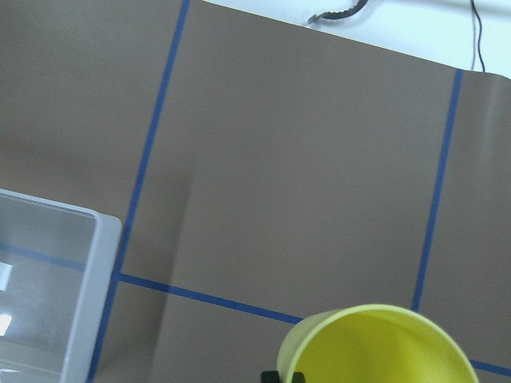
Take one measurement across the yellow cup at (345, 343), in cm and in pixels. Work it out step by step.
Real span ≈ 8.4 cm
Edge pixels: (283, 343), (455, 343)
Span in pixels = 455 − 283 = 172 px
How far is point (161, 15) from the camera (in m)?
0.521
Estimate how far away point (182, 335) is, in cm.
49.1
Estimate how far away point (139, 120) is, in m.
0.509
